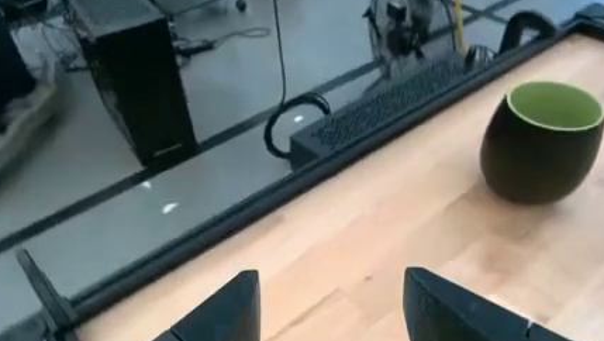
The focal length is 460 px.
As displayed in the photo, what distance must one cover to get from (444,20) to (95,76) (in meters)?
1.51

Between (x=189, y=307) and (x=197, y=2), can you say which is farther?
(x=197, y=2)

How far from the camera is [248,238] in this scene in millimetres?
459

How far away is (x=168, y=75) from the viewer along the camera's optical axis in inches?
67.59

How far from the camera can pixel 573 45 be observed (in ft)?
2.47

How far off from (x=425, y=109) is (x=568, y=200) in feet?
0.65

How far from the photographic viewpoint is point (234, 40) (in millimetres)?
2739

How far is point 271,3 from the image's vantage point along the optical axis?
3.11 meters

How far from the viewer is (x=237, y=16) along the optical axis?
117.95 inches

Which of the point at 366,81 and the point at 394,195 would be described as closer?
the point at 394,195

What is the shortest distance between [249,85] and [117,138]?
2.319 ft

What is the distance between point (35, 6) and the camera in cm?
231.7

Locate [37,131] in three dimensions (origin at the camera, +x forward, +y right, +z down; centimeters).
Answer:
(209.0, -123.4, -18.0)

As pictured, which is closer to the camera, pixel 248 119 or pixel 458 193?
pixel 458 193

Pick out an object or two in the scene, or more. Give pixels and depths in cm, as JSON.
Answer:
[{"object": "dark green mug", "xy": [544, 135], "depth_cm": 41.6}]

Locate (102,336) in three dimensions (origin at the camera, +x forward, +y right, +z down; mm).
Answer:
(379, -173, 143)

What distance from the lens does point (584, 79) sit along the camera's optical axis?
0.68 meters

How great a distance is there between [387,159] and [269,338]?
0.26 m
